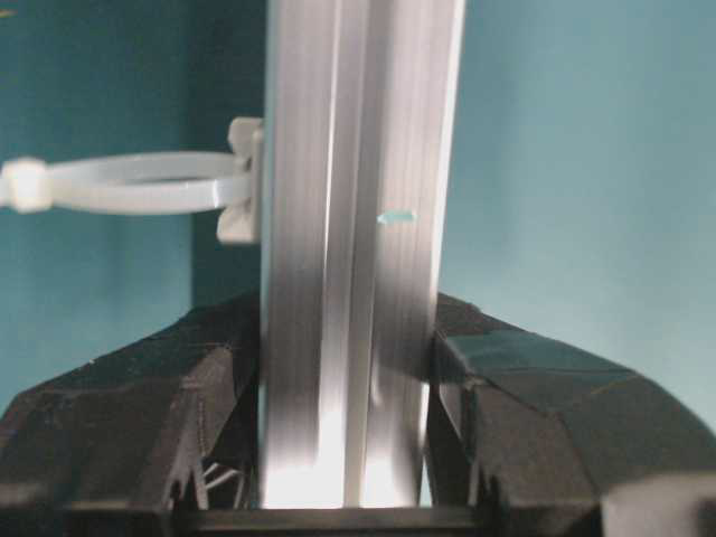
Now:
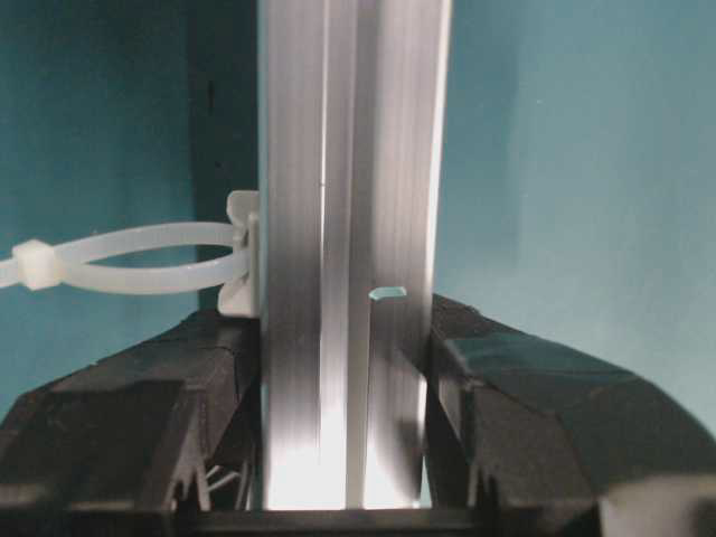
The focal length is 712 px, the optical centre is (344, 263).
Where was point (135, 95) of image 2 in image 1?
[139, 34]
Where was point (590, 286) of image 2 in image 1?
[582, 247]
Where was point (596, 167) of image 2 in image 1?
[592, 127]
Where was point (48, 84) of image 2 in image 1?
[52, 19]
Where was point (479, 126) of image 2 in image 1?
[479, 81]
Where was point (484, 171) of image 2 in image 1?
[483, 127]
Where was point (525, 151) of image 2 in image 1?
[523, 108]
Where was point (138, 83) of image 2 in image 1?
[142, 22]
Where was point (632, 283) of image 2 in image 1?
[623, 246]
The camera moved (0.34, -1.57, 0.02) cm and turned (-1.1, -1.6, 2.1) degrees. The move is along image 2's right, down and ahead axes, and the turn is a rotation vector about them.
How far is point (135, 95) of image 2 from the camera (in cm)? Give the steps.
Same point in image 1: (139, 34)
Lens distortion: small
Without the rotation = (139, 34) rotated by (1.1, 1.6, -2.1) degrees = (151, 28)
Disparity in y = 28 − 95 = -67 px
Pixels from centre = 28 − 263 = -235 px
Depth = (focal length × move down − pixels from centre × move ahead) / disparity = (712 × (-1.57) − (-235) × 0.02) / (-67) = (-1117.84 − (-4.7)) / (-67) = -1113.14 / (-67) = 16.6 cm
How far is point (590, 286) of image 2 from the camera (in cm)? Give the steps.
Same point in image 1: (582, 247)
Lens distortion: small
Without the rotation = (582, 247) rotated by (1.1, 1.6, -2.1) degrees = (603, 224)
Disparity in y = 224 − 286 = -62 px
Pixels from centre = 224 − 263 = -39 px
Depth = (focal length × move down − pixels from centre × move ahead) / disparity = (712 × (-1.57) − (-39) × 0.02) / (-62) = (-1117.84 − (-0.78)) / (-62) = -1117.06 / (-62) = 18.0 cm
